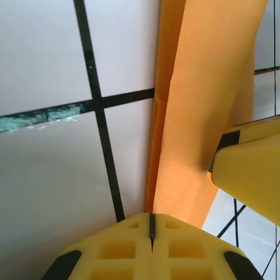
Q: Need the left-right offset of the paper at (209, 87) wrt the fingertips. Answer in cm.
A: 2.5 right
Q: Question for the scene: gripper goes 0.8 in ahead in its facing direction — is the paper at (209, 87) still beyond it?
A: yes
